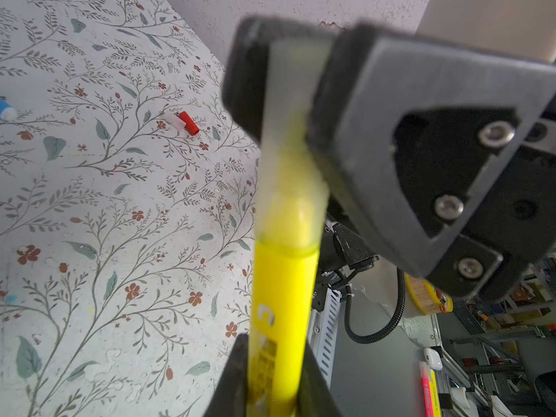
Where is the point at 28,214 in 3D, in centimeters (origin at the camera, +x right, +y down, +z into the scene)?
(-24.8, 0.6, 23.3)

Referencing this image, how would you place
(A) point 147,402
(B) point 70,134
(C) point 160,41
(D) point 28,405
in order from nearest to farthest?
(D) point 28,405, (A) point 147,402, (B) point 70,134, (C) point 160,41

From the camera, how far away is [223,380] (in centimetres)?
6.8

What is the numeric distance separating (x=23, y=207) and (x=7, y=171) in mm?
41

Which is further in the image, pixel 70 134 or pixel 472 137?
pixel 70 134

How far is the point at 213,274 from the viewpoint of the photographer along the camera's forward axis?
339 mm

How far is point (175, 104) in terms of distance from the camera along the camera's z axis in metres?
0.434

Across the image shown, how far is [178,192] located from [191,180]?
0.112 ft

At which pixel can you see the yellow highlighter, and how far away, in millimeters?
(284, 293), 59 millimeters

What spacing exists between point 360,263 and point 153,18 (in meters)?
0.620

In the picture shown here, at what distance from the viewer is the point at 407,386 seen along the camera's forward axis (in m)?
0.537

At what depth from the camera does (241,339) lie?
0.277 feet

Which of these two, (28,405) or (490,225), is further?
(28,405)

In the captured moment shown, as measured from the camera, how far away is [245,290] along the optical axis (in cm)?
36.4

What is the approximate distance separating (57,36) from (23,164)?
212 millimetres

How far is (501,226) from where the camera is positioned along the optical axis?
86 millimetres

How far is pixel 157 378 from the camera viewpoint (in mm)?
247

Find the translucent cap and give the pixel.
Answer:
(291, 182)

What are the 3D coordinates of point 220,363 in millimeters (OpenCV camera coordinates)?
(-72, 179, 295)
